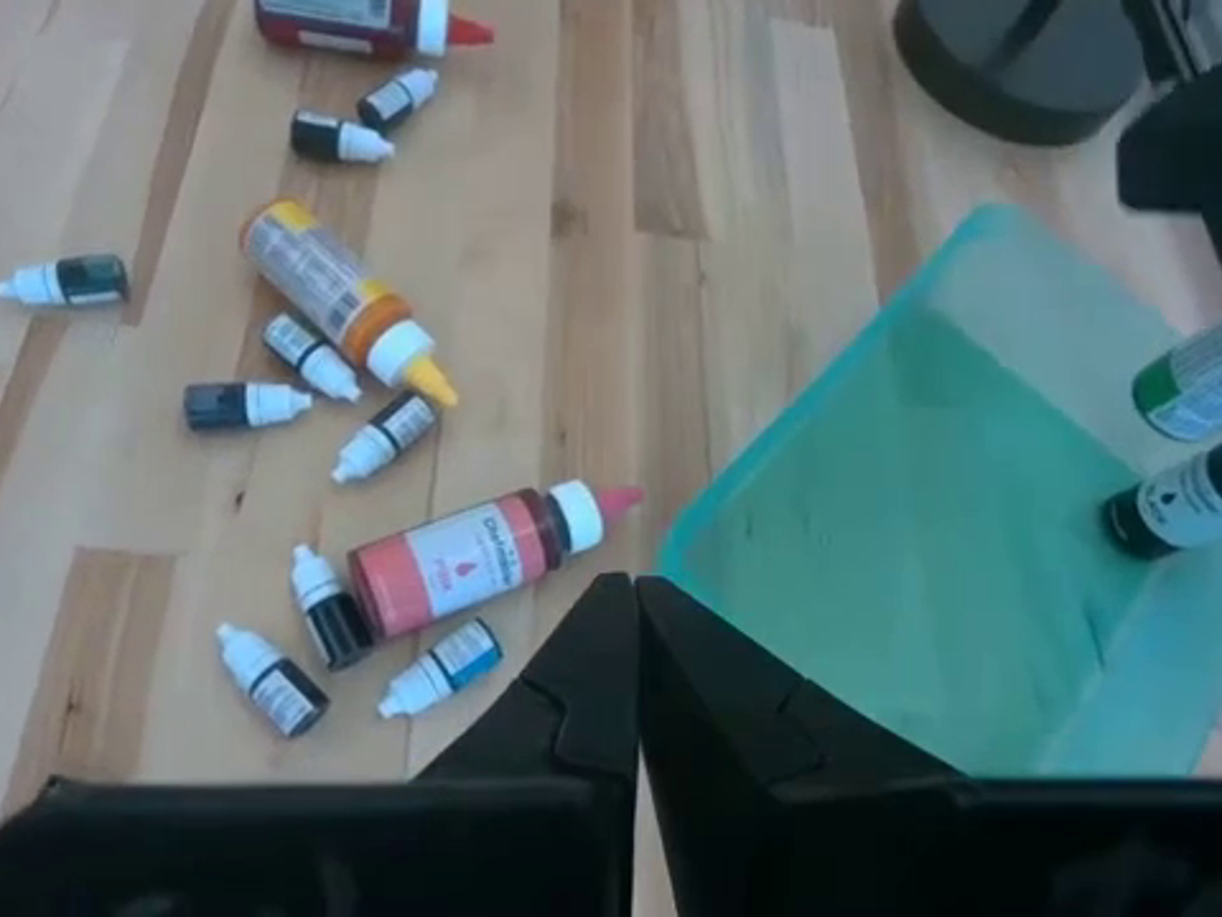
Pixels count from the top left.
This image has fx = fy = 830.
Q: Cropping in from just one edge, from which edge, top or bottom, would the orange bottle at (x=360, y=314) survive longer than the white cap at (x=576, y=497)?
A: bottom
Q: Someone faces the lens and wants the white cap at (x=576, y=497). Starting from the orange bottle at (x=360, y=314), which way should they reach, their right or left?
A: left
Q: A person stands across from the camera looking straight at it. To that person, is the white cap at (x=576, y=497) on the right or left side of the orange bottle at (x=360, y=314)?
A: left
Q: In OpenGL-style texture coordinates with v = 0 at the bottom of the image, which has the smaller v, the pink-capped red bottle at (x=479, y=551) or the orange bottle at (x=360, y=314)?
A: the pink-capped red bottle
